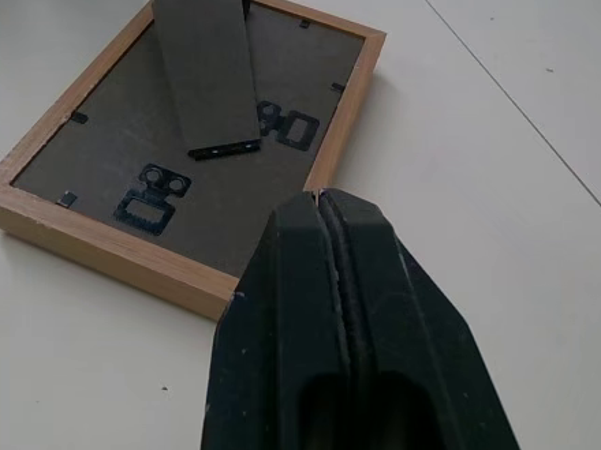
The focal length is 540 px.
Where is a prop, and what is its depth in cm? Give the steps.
Location: (208, 60)
Opposite edges: (164, 65), (249, 51)
Size in the image = √((249 - 164)² + (65 - 51)²) = 86 px
Physical size ≈ 3.9 cm
Depth = focal length · physical size / size in the image = 540 · 3.9 / 86 = 24.5 cm
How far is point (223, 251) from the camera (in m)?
0.189
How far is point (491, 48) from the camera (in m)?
0.314
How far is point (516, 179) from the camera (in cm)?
25.8
